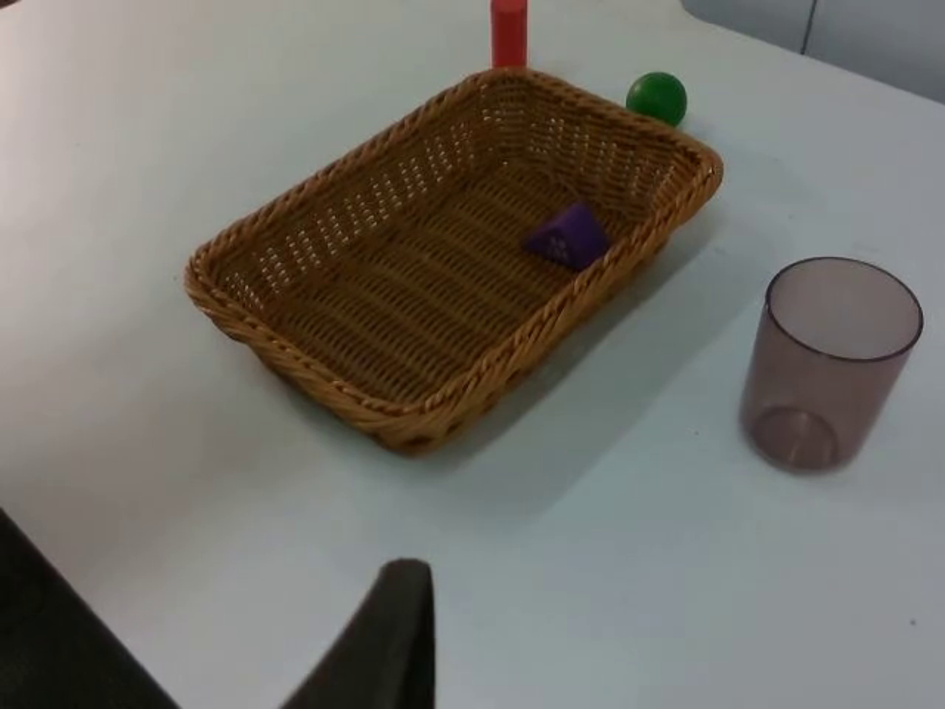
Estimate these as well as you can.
Question: To reach the cup @ (842,321), which way would the block @ (572,240) need to slide across the image, right or left?
Answer: right

Question: Which way across the photo must the red cylinder @ (504,28) be dragged so that it reaches the cup @ (842,321)? Answer right or left.
Answer: right

Question: Based on the image, is the cup @ (842,321) less than 3 cm across? (Y/N)
Answer: N

Question: Please state whether the red cylinder @ (504,28) is down or up from the cup @ (842,321) in the image frame.
Answer: up

Question: Ignoring horizontal offset, is the red cylinder @ (504,28) down or up from the block @ (572,240) in the frame?
Answer: up

Question: Which is true of the red cylinder @ (504,28) compared with the cup @ (842,321): it is farther from the camera, or it is closer to the camera?
Answer: farther

